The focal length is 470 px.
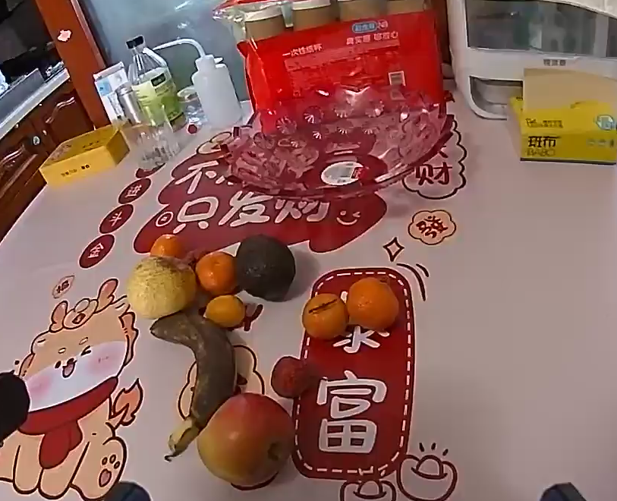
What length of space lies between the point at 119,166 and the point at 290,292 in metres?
0.512

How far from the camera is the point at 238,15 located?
0.610 m

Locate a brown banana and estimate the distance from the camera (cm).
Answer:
[207,368], 36.6 cm

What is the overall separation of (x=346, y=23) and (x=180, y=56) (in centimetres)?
34.5

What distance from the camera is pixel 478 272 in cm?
41.4

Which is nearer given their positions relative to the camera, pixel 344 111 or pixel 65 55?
pixel 344 111

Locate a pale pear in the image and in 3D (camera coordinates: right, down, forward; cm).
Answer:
(162, 285), at (-13.5, 2.8, 41.5)

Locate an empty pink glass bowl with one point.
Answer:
[336, 139]

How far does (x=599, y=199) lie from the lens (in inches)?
18.07

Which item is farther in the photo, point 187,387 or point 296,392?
point 187,387

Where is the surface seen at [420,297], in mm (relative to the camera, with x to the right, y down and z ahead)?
(100, 41, 407)

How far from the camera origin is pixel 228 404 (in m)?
0.306

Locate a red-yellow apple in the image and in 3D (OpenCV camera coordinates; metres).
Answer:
[246, 439], at (-0.042, 0.122, 0.283)

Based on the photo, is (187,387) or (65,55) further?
(65,55)

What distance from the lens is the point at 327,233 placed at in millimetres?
502

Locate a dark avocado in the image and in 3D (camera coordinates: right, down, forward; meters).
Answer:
[265, 268], at (-0.038, 0.015, 0.412)

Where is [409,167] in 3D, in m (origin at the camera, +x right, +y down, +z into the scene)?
(0.096, -0.083, 0.443)

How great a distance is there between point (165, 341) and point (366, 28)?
1.600 ft

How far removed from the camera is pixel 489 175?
0.523 m

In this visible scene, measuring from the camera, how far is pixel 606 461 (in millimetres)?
255

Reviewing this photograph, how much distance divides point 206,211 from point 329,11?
33.4 cm

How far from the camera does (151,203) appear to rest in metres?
0.649
